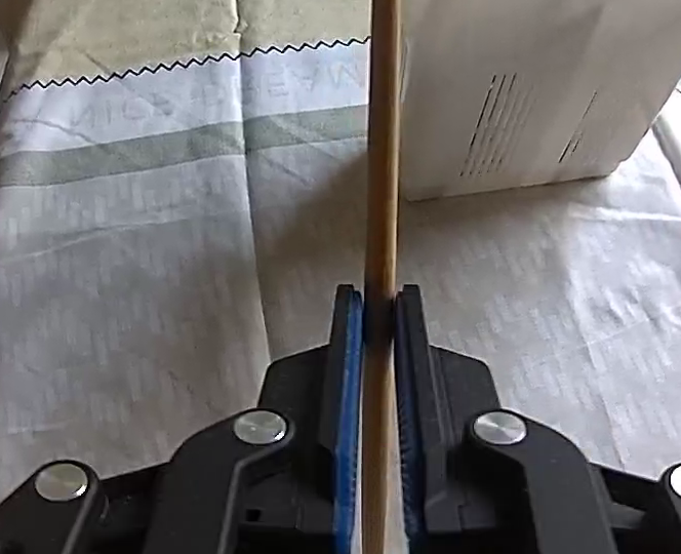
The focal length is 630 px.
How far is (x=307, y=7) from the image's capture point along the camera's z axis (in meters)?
0.377

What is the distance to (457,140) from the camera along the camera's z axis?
26.9 centimetres

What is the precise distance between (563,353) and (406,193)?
10.9cm

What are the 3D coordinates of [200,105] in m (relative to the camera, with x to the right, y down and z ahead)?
(-0.079, -0.094, 0.338)

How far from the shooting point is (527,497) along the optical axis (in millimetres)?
69

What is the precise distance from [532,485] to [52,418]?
0.804ft

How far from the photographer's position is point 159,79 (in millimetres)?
346

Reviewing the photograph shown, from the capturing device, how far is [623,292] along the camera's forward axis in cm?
29.7

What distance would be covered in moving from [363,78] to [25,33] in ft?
0.753

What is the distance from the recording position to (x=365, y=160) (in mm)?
326

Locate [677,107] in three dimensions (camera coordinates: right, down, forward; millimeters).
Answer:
(215, -101, 351)

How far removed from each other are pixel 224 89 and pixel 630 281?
0.805ft

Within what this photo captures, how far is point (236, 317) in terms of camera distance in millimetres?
286

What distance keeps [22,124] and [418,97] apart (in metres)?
0.232

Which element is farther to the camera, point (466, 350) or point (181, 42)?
point (181, 42)

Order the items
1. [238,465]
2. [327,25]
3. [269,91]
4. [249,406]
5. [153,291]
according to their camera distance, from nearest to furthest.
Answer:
[238,465] → [249,406] → [153,291] → [269,91] → [327,25]

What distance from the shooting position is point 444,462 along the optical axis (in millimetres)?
80

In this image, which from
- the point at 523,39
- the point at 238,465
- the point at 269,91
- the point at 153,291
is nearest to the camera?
the point at 238,465

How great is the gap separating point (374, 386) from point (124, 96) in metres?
0.281

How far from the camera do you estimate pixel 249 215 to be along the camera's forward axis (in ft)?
1.014

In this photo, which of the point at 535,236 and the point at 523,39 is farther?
the point at 535,236

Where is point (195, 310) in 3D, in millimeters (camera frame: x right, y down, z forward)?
(-66, 17, 286)

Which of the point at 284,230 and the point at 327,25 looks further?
the point at 327,25
